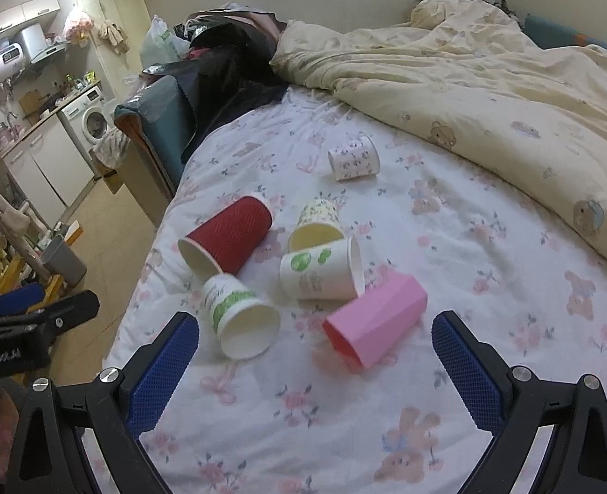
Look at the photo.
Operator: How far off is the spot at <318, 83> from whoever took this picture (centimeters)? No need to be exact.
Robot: 74 centimeters or so.
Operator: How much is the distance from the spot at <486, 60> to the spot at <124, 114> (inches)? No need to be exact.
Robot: It's about 36 inches.
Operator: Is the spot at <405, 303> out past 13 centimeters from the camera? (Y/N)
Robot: Y
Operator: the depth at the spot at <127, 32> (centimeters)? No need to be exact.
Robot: Looks like 200 centimeters.
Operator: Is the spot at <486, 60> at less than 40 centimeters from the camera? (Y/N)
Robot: N
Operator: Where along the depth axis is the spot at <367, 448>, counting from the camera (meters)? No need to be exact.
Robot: That's 0.21 meters.
